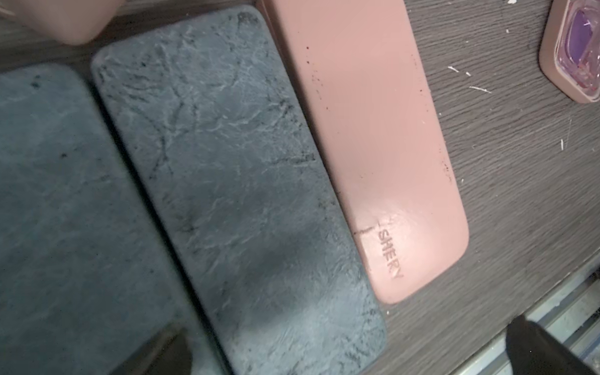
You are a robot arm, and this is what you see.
Query: If you measured straight from point (484, 339) to point (306, 148) with a ruler, what would you get? Measure in cm. Digits only.
Result: 19.1
Query: The closed pink case at (364, 123) to point (247, 286), how far? Measure in cm. Digits only.
Result: 8.2
Query: Looking at this photo, what's the depth of the closed pink case at (364, 123)? Measure in cm. Digits only.
Result: 15.3
